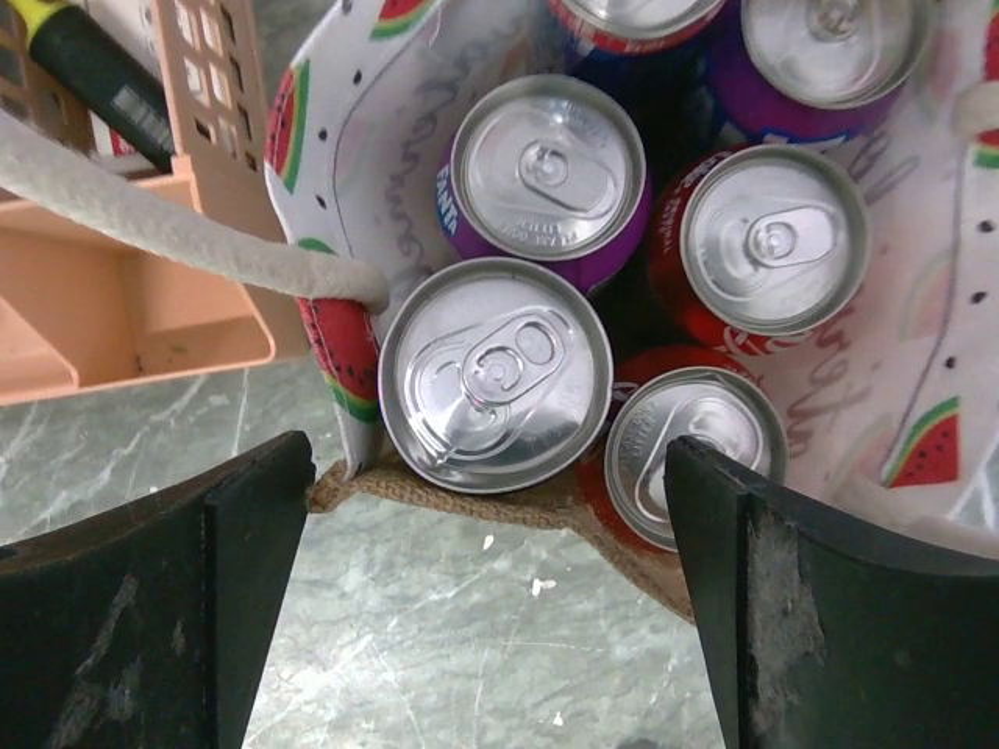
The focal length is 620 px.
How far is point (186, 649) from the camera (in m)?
0.091
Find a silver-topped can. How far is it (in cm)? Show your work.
Pixel: (494, 365)
Endpoints: (495, 259), (495, 492)
Span in pixels = 492 - 259 = 233 px
True span ≈ 5.4 cm
Distance from the camera = focal length · true span / span in pixels = 620 · 5.4 / 233 = 14.4 cm
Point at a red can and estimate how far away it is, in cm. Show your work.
Pixel: (757, 242)
Endpoints: (676, 319), (841, 170)
Span in pixels = √((841 - 676)² + (319 - 170)²) = 222 px
True span ≈ 6.1 cm
Distance from the camera = focal length · true span / span in pixels = 620 · 6.1 / 222 = 17.0 cm
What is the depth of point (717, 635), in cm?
10.9
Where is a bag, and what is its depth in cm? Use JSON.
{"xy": [885, 401], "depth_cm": 17.7}
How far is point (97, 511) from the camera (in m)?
0.290
